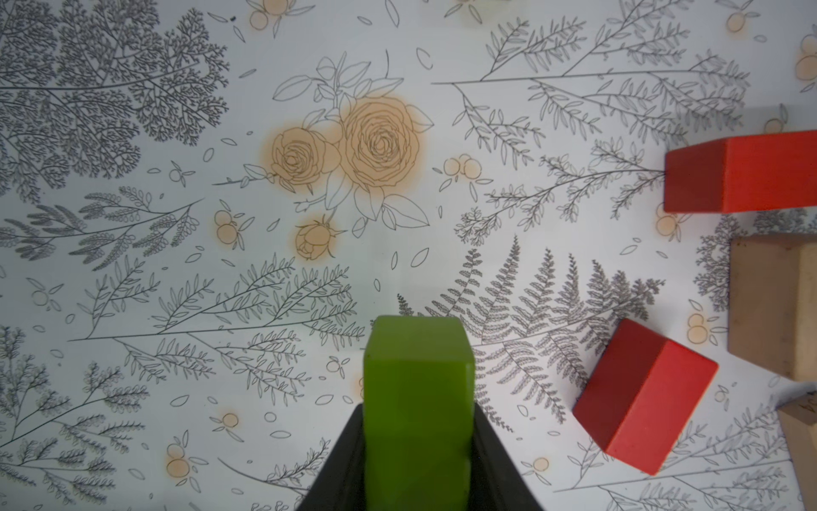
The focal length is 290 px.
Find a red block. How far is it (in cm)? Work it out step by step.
Location: (651, 378)
Edge pixels: (609, 455), (672, 340)
Apparent size = sqrt((672 - 609)^2 + (455 - 340)^2) = 131 px
Physical size ≈ 5.7 cm
Distance = focal length * physical size / apparent size = 290 * 5.7 / 131 = 12.6 cm
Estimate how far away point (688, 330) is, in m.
0.156
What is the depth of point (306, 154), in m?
0.145
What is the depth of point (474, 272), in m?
0.152
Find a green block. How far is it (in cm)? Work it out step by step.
Location: (418, 359)
Edge pixels: (363, 413), (473, 414)
Apparent size = sqrt((473 - 363)^2 + (414 - 413)^2) = 110 px
Physical size ≈ 2.9 cm
Distance = focal length * physical size / apparent size = 290 * 2.9 / 110 = 7.6 cm
